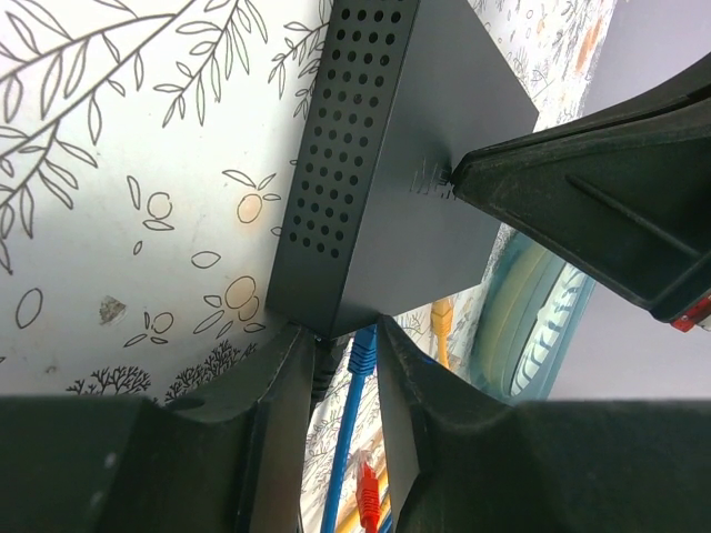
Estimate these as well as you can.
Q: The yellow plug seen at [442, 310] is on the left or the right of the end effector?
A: right
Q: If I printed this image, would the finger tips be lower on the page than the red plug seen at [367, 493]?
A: no
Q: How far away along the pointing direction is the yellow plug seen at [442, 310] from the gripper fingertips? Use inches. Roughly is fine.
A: 3 inches
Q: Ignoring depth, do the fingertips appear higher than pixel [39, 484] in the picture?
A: yes
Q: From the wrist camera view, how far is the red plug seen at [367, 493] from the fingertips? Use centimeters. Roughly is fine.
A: 13 centimeters
